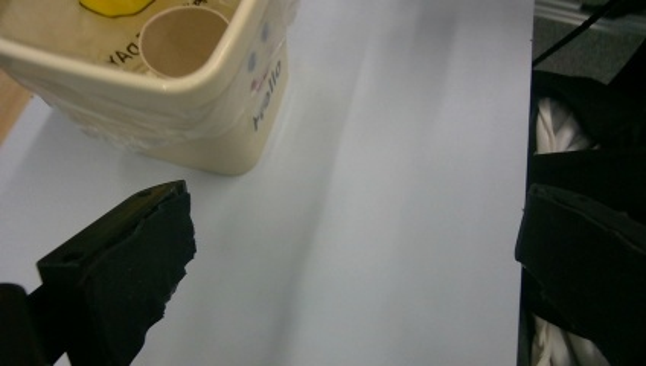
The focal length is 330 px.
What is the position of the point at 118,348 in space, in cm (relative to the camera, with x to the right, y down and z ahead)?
(-4.0, 3.2, 6.4)

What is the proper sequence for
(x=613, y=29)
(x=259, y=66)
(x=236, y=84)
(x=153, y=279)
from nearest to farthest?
(x=153, y=279) → (x=236, y=84) → (x=259, y=66) → (x=613, y=29)

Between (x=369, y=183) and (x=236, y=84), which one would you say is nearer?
(x=236, y=84)

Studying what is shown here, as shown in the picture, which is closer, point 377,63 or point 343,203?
point 343,203

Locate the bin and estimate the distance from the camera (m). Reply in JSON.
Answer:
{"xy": [189, 115], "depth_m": 0.197}

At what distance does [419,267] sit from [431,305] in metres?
0.03

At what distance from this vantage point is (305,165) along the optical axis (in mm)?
317

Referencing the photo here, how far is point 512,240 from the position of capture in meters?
0.29

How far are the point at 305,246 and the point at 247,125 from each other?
115mm

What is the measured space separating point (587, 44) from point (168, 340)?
146.7 centimetres

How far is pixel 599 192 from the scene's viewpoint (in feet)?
0.94

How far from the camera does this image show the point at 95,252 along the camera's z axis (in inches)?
2.38

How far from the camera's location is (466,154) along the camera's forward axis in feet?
1.05

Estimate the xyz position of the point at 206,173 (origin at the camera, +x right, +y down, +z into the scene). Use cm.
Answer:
(-11.1, -1.0, 31.5)

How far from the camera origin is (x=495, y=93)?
34.3 centimetres

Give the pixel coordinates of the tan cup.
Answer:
(183, 41)

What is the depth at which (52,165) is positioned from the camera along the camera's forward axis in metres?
0.32

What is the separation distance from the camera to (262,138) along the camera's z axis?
305 millimetres

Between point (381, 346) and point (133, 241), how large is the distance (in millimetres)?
246
